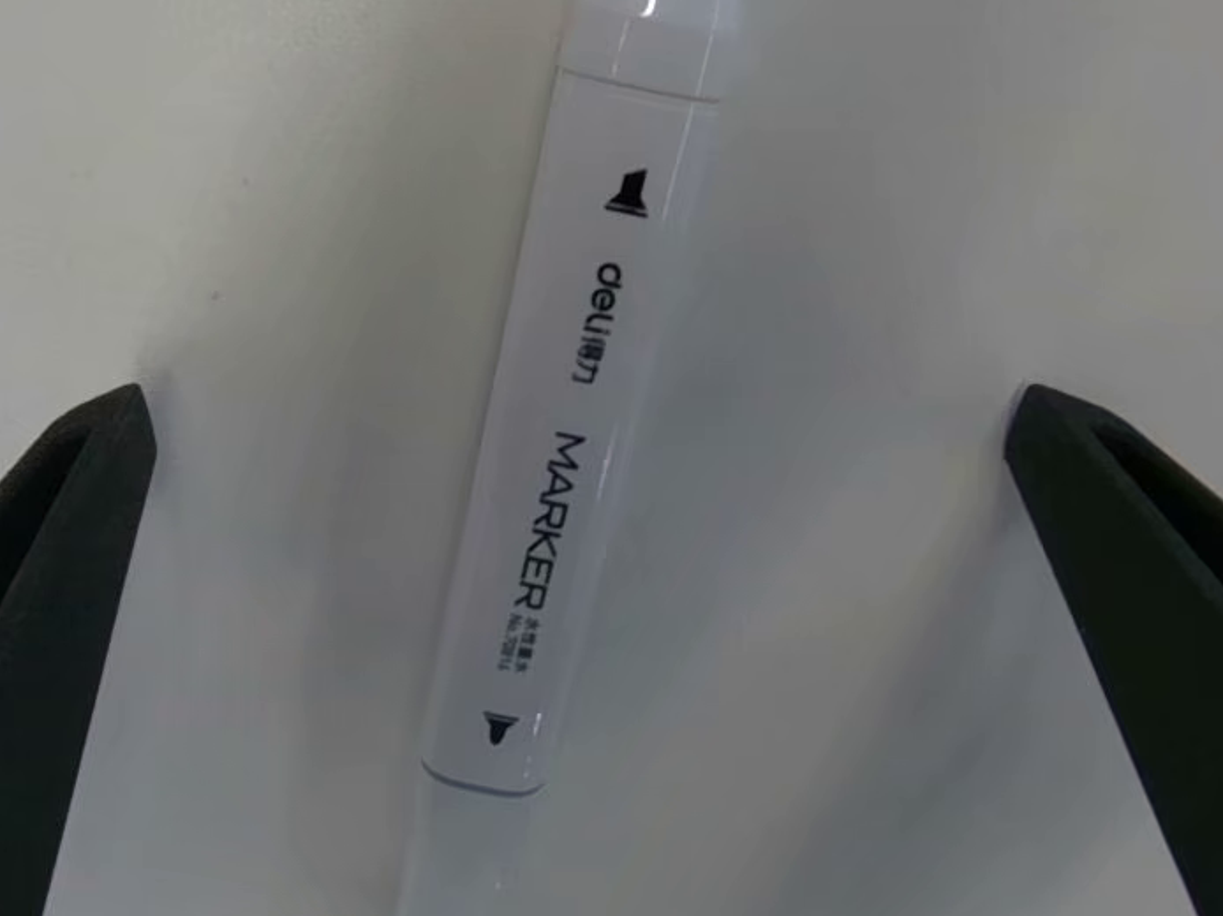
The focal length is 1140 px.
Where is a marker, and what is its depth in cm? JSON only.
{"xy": [645, 60], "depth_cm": 10.2}
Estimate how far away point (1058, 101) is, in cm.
11.0
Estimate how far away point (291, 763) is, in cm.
15.0
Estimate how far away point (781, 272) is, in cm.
11.9
